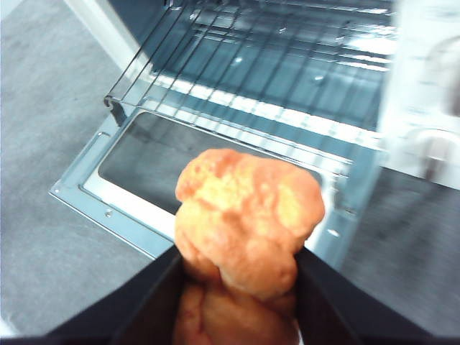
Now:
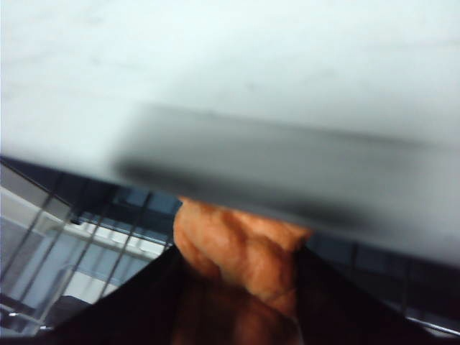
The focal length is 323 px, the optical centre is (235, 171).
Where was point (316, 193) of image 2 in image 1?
out of view
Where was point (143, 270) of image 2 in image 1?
on the gripper
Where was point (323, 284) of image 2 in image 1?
on the gripper
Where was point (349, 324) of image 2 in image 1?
on the gripper
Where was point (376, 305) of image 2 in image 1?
on the gripper
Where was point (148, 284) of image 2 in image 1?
on the gripper
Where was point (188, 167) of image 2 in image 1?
out of view
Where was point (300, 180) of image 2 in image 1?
out of view
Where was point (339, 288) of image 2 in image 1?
on the gripper
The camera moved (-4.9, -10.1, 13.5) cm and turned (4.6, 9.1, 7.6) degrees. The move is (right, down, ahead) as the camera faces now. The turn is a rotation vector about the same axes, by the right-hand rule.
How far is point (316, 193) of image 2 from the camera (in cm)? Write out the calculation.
In image 1: out of view, so can't triangulate
Depth by eye ≈ 6.8 cm
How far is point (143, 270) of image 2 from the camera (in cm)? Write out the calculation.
In image 1: it moves with the camera, so can't triangulate
Depth by eye ≈ 9.6 cm
